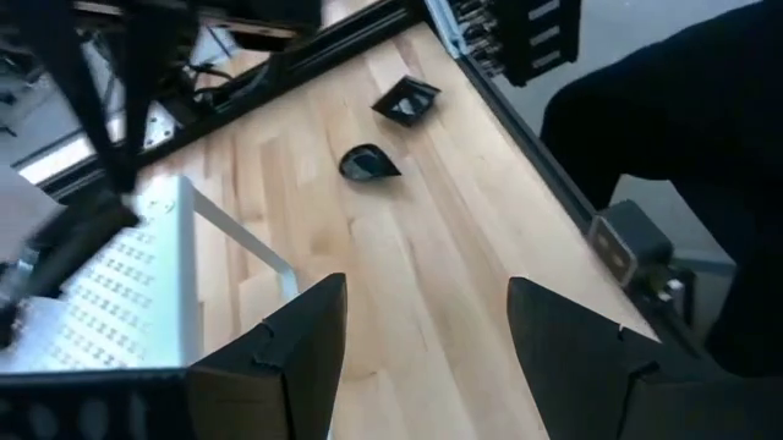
1. wrist view, how much up or down to line the jaws with the square dark mini plate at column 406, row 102? A rough figure will do. Reply in plain English.
In the gripper frame, the vertical correction needed to align with the square dark mini plate is 3 centimeters up.
2. Tell me how much farther the gripper must advance to line up with the square dark mini plate. A rough figure will do. Reply in plain English.
The forward offset of the square dark mini plate from the gripper's fingertips along the gripper's pointing direction is 38 centimeters.
